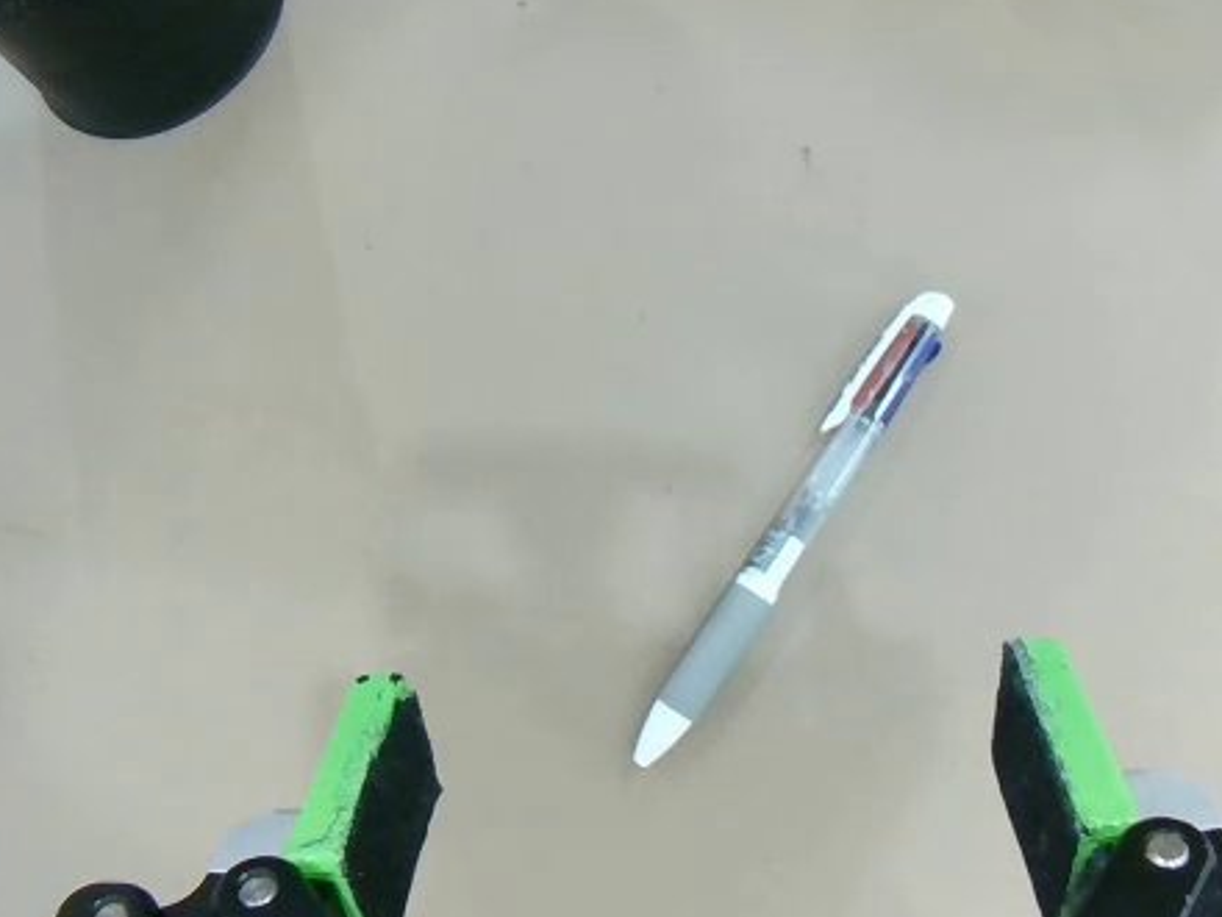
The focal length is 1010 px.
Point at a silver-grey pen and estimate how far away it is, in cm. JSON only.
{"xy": [806, 526], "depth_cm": 24.4}
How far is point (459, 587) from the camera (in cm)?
23.9
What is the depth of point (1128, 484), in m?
0.266
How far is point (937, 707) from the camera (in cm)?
25.2
